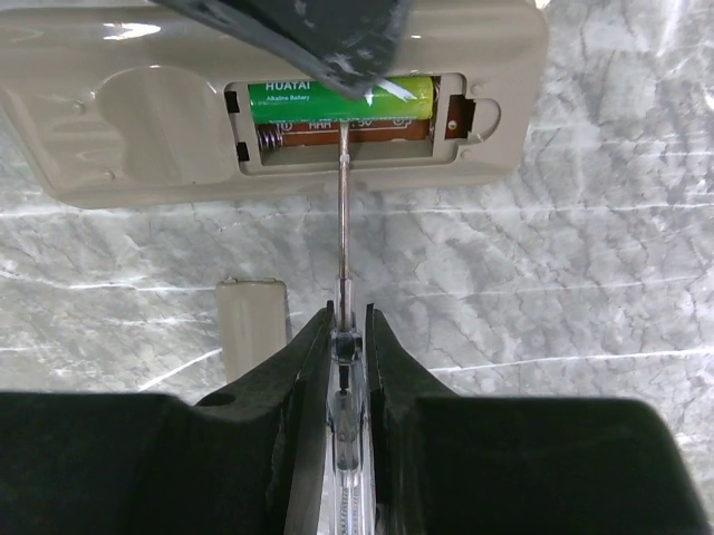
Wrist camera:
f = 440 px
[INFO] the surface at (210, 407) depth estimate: 7.0 cm
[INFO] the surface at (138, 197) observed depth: 11.6 cm
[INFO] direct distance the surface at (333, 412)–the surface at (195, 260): 7.2 cm
